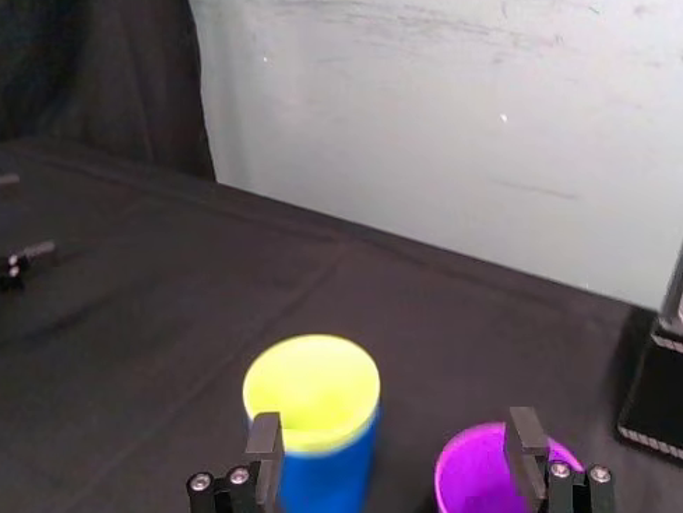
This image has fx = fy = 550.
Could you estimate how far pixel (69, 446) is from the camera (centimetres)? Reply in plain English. The z-distance from the camera to pixel (69, 446) is 34.9 centimetres.
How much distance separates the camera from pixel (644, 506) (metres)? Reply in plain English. Looking through the camera, pixel (644, 506) is about 0.296 metres away.
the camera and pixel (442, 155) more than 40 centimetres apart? Yes.
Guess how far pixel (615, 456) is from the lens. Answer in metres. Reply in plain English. Looking through the camera, pixel (615, 456) is about 0.323 metres away.
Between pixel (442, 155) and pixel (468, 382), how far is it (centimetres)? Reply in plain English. Pixel (468, 382) and pixel (442, 155) are 46.2 centimetres apart.
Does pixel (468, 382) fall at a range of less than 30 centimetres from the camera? No.
